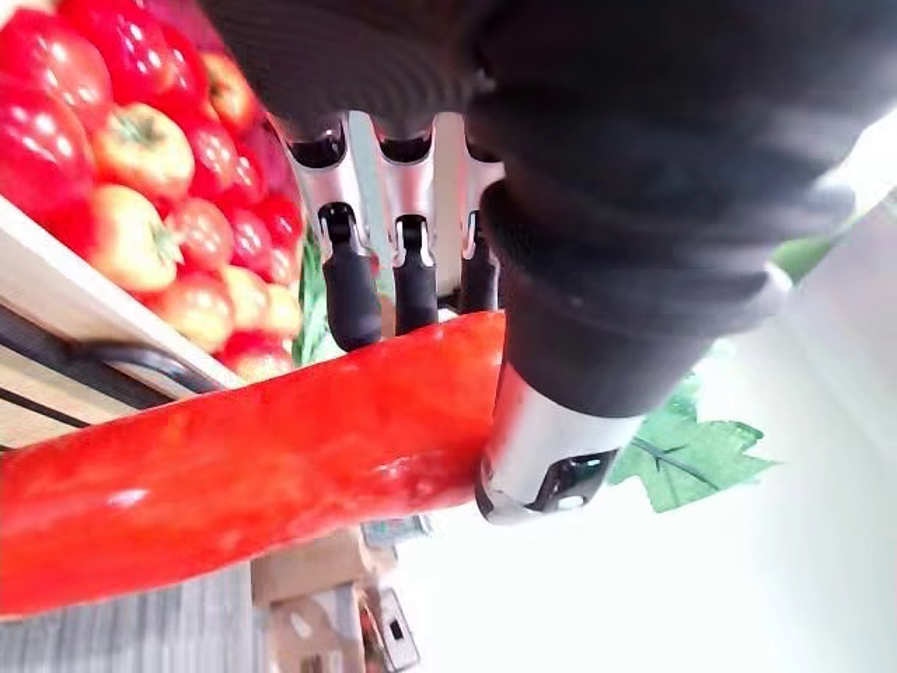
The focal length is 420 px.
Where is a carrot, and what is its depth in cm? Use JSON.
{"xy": [175, 491], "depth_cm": 11.8}
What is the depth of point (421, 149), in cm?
13.9
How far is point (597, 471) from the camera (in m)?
0.090
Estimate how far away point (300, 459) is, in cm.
11.6
